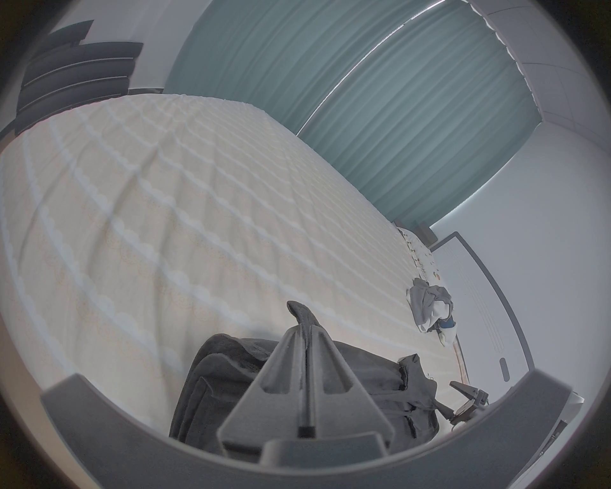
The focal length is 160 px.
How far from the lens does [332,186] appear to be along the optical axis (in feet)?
2.56

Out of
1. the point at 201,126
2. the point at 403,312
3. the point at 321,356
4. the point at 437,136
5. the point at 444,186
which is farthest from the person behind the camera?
the point at 444,186

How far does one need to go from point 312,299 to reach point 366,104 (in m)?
1.56

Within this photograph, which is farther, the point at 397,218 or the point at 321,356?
the point at 397,218

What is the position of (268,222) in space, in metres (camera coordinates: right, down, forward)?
(-0.070, -0.042, 0.316)

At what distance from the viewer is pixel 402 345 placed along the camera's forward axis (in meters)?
0.37

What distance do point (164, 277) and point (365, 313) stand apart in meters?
0.37

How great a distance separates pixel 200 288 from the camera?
0.561 feet

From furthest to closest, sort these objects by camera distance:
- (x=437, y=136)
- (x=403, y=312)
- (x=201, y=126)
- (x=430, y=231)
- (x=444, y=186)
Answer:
(x=430, y=231) > (x=444, y=186) > (x=437, y=136) > (x=403, y=312) > (x=201, y=126)

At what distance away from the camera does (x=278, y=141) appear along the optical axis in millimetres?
685

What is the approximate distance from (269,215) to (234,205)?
0.07m

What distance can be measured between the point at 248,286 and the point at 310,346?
16.5cm

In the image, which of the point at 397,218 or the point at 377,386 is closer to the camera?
the point at 377,386

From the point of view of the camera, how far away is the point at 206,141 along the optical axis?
1.114 feet

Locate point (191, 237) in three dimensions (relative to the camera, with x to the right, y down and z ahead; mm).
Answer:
(-152, -9, 196)

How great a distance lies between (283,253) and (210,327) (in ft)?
0.56

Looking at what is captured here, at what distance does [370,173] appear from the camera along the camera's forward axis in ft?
4.67

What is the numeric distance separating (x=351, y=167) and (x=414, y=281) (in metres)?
1.14

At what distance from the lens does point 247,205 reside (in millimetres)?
305

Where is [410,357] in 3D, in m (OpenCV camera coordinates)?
(0.287, 0.306, 0.345)

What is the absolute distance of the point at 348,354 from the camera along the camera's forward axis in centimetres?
24.2

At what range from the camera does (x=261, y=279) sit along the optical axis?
0.770 ft
